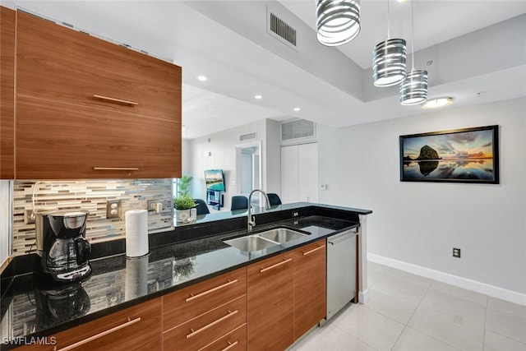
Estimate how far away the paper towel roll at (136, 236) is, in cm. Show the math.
Edges: (135, 209), (137, 257)
Actual size ~ 31.6 cm
Size in the image = sqrt((137 - 135)**2 + (257 - 209)**2) = 48 px
Focal length ~ 220 px
Depth = focal length * actual size / size in the image = 220 * 31.6 / 48 = 144.8 cm
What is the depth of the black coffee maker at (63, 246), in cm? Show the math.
Edges: (63, 211), (63, 281)
Actual size ~ 36.8 cm
Size in the image = 281 - 211 = 70 px
Depth = focal length * actual size / size in the image = 220 * 36.8 / 70 = 115.7 cm
